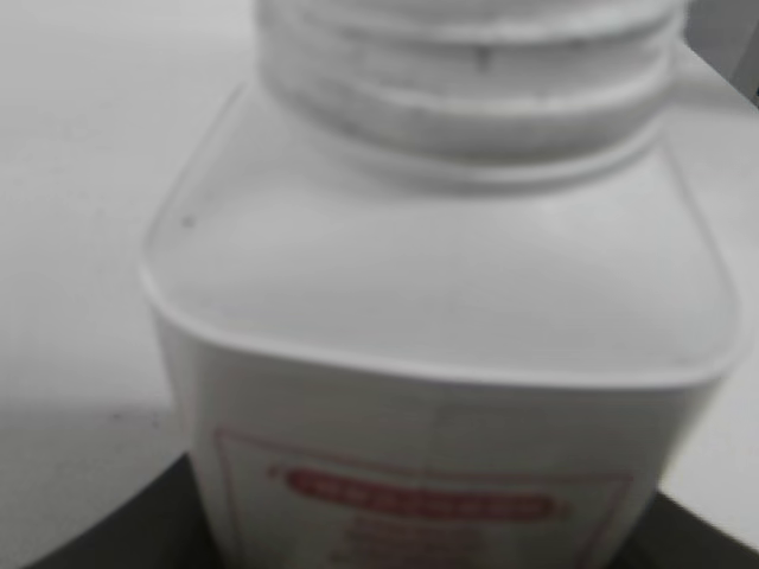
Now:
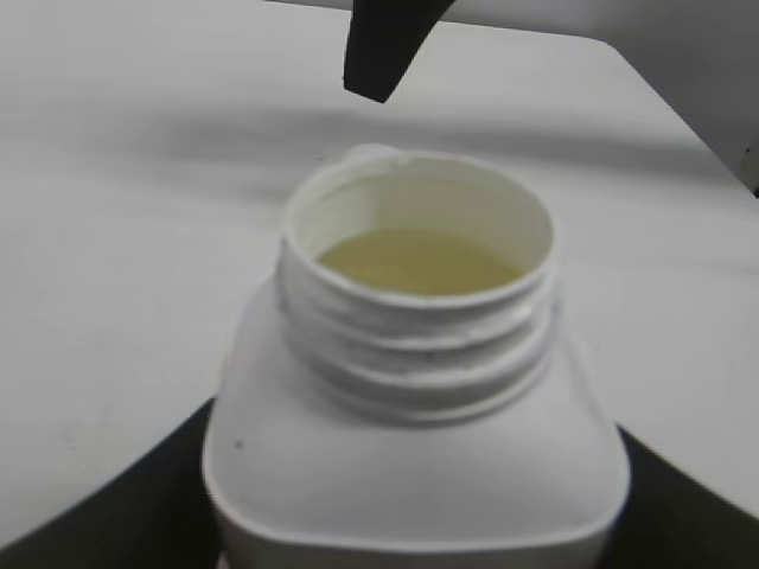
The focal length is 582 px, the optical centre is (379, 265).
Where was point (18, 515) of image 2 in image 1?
out of view
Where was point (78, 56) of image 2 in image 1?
out of view
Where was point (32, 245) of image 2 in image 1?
out of view
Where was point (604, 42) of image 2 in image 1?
out of view
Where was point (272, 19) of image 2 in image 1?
out of view
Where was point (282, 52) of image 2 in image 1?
out of view
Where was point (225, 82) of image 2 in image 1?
out of view
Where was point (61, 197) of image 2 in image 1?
out of view
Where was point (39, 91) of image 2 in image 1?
out of view
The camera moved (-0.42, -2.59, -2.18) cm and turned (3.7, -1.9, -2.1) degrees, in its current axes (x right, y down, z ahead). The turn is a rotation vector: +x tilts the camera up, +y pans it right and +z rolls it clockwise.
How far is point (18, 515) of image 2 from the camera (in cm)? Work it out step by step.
Match in image 1: out of view, so can't triangulate
Depth by eye ≈ 15.3 cm
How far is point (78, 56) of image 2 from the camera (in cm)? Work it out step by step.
Match in image 1: out of view, so can't triangulate
Depth by eye ≈ 40.3 cm
